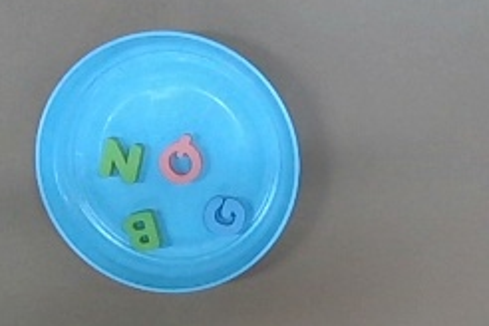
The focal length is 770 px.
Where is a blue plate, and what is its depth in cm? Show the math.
Location: (167, 144)
Edges: (36, 162), (299, 162)
Span in pixels = 299 - 36 = 263 px
Physical span ≈ 19.7 cm
Distance = focal length * physical span / span in pixels = 770 * 19.7 / 263 = 57.7 cm
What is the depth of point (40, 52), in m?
0.587
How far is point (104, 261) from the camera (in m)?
0.593
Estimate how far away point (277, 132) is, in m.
0.581
